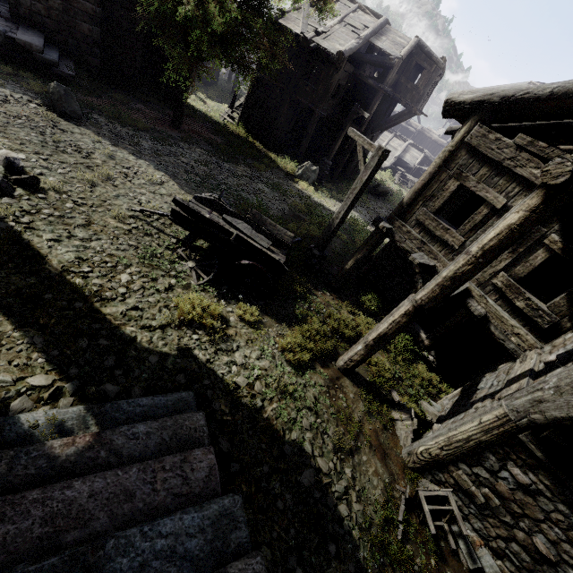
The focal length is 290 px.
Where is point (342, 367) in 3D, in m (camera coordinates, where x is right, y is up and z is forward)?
(1.33, -1.93, 6.83)

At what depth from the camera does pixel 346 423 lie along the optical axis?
5781 mm

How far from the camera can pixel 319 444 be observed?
16.7 feet

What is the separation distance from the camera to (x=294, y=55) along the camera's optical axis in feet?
58.1

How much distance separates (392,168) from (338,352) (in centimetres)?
3657

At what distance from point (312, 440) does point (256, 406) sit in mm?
1193

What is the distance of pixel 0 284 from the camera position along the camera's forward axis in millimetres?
4484

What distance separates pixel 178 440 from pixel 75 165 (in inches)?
331

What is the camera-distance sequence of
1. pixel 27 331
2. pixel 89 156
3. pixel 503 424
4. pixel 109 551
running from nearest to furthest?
pixel 109 551 → pixel 27 331 → pixel 503 424 → pixel 89 156

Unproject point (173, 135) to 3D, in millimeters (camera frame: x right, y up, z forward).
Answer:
(-5516, 7347, 13953)

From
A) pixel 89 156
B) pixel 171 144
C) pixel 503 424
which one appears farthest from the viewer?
pixel 171 144

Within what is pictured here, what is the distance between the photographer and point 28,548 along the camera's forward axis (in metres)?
2.33

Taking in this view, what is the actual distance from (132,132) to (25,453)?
12738 mm

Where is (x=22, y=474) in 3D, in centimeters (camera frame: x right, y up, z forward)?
(-261, -187, 284)

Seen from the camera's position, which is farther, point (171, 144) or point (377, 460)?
point (171, 144)

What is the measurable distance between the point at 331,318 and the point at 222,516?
19.6 ft

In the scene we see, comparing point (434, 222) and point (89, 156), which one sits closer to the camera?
point (434, 222)

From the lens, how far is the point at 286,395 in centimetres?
546

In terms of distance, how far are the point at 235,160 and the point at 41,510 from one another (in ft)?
51.3

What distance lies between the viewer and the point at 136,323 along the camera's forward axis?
5129 millimetres

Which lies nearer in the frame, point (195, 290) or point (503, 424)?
point (503, 424)

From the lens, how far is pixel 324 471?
15.5 ft

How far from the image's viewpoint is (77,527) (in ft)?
8.29
